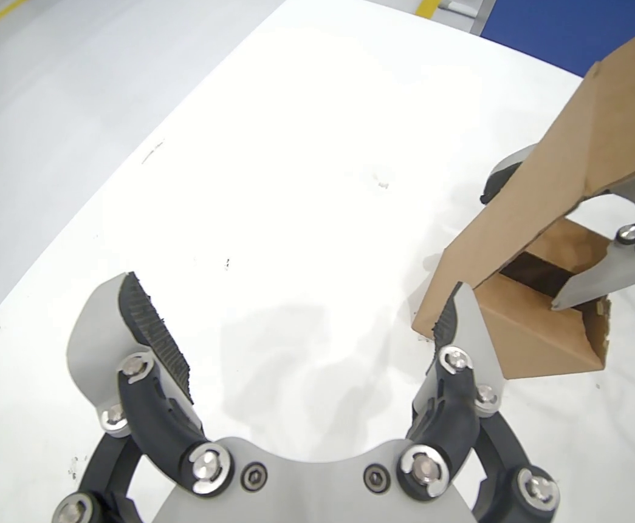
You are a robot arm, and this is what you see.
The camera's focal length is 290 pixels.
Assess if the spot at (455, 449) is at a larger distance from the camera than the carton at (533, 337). No.
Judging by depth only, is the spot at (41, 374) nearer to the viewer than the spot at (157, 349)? No.
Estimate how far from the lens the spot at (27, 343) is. 0.203 m.
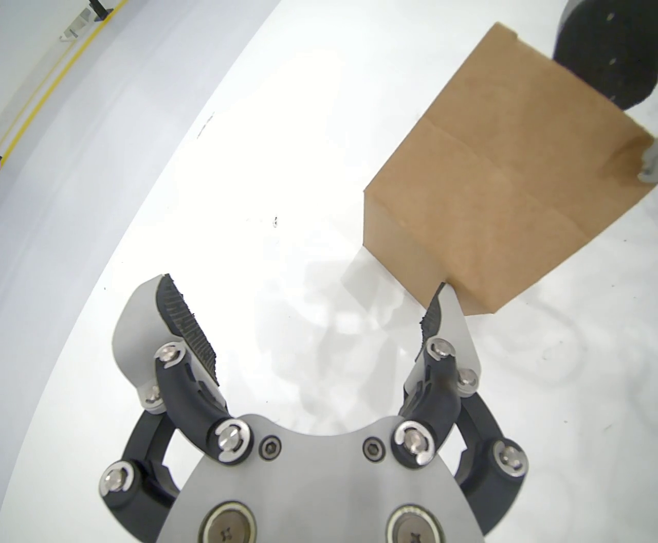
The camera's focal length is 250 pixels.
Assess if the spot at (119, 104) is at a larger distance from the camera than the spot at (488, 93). Yes.
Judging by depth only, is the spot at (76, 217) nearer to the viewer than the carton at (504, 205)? No.
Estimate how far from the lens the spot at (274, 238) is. 0.216 m.
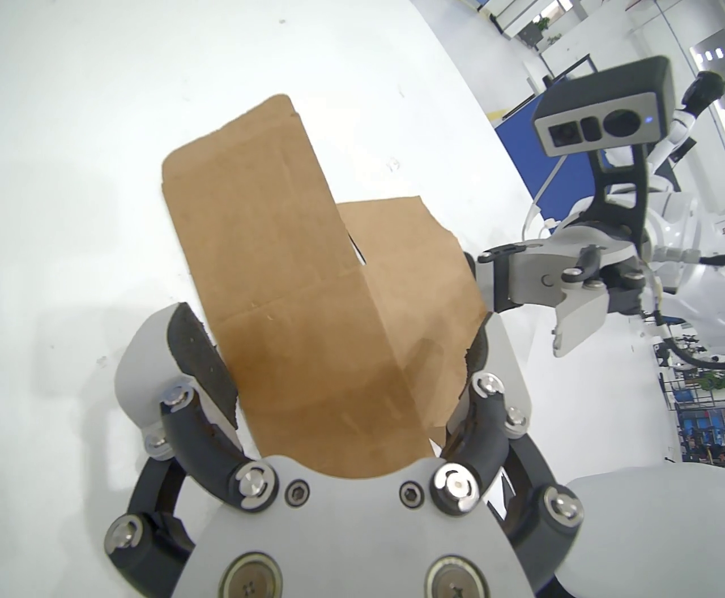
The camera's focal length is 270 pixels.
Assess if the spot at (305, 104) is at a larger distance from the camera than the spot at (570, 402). No.
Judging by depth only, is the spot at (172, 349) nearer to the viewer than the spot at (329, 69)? Yes.
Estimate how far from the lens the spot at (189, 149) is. 0.140 m.
